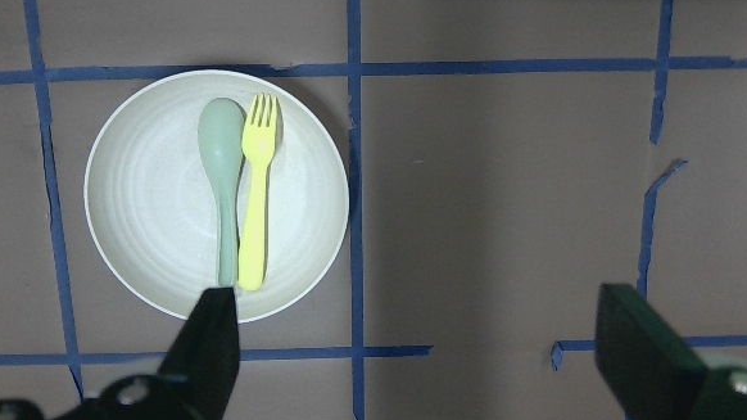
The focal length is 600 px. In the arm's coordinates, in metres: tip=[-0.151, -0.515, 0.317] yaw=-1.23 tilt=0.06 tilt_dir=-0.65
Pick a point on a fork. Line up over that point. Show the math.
Fork: pixel (261, 123)
Going straight down, the gripper lands at: (377, 133)
Offset right in the image ≈ -0.088 m
Offset up in the image ≈ 0.012 m
Image right, in the arm's axes = (cos(yaw), sin(yaw)) = (cos(-1.23), sin(-1.23)) = (0.334, -0.942)
Image up, in the arm's axes = (-sin(yaw), cos(yaw)) = (0.942, 0.334)
Move = offset right × image right + offset up × image up = -0.088 × (0.334, -0.942) + 0.012 × (0.942, 0.334) = (-0.018, 0.087) m
Goal = tip + move = (-0.151, -0.515) + (-0.018, 0.087) = (-0.169, -0.428) m
Length of the move = √((-0.018)² + 0.087²) = 0.089 m
Lined up before the move (within 0.02 m)? 0.089 ≥ 0.02, so no
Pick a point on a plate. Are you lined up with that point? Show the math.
Plate: pixel (146, 192)
Going straight down, the gripper lands at: (377, 133)
Offset right in the image ≈ -0.184 m
Offset up in the image ≈ -0.042 m
Image right, in the arm's axes = (cos(yaw), sin(yaw)) = (cos(-1.23), sin(-1.23)) = (0.334, -0.942)
Image up, in the arm's axes = (-sin(yaw), cos(yaw)) = (0.942, 0.334)
Move = offset right × image right + offset up × image up = -0.184 × (0.334, -0.942) + (-0.042) × (0.942, 0.334) = (-0.101, 0.159) m
Goal = tip + move = (-0.151, -0.515) + (-0.101, 0.159) = (-0.252, -0.356) m
Length of the move = √((-0.101)² + 0.159²) = 0.188 m
Lined up (within 0.02 m)? 0.188 ≥ 0.02, so no
